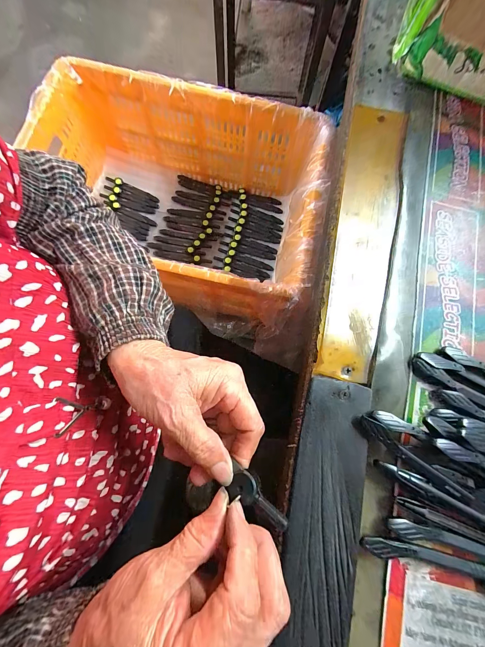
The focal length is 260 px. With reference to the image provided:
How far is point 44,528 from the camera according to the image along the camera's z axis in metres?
0.18

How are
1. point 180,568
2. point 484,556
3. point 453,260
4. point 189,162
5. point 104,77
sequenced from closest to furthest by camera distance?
point 180,568, point 484,556, point 453,260, point 104,77, point 189,162

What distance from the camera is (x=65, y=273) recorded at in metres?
0.21

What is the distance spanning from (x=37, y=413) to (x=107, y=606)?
11.7 cm

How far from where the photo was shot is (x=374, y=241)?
0.25 meters

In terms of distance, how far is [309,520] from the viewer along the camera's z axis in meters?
0.18

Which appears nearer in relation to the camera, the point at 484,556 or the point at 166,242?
the point at 484,556

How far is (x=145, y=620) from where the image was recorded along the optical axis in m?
0.13

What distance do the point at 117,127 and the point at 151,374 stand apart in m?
0.64

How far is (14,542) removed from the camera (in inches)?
6.21

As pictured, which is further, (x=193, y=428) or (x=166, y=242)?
(x=166, y=242)

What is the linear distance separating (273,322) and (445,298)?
21.9cm

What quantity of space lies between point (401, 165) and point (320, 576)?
0.35 meters

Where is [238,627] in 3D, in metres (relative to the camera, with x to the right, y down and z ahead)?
(-0.002, 0.136, 0.117)

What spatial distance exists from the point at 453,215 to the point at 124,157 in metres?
0.68

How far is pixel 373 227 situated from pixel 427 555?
0.26 m

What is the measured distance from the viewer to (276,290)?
14.77 inches

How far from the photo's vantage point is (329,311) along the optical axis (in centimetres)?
22.2

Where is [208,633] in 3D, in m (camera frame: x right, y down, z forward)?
(-0.015, 0.138, 0.117)

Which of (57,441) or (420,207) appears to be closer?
(57,441)

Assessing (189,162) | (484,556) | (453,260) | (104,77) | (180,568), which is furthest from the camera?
(189,162)

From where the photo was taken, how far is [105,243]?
0.24 m

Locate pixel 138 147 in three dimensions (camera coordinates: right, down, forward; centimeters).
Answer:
(-24.0, -40.5, 60.2)
